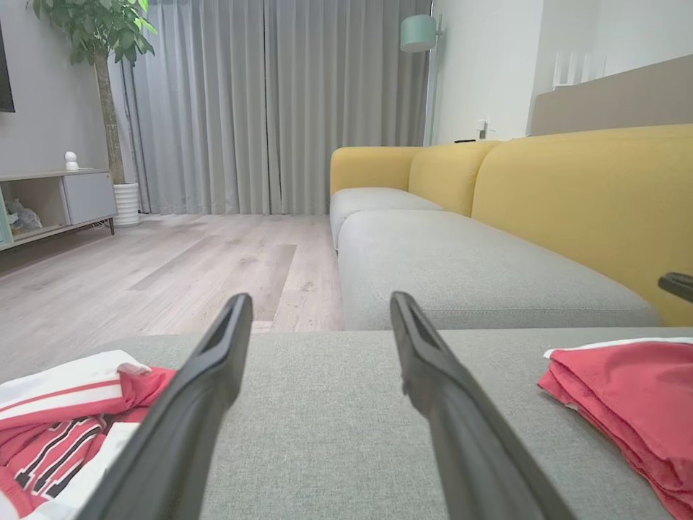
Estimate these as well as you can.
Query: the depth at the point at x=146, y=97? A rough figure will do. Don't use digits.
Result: Three hundred thirty-four centimetres.
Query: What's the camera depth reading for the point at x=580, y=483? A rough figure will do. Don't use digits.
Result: Twenty-four centimetres.
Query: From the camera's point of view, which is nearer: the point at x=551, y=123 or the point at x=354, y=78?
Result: The point at x=551, y=123.
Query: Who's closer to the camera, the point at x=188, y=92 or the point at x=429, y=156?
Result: The point at x=429, y=156.
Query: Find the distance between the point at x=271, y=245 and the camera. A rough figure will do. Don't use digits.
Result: Two hundred thirty-eight centimetres.
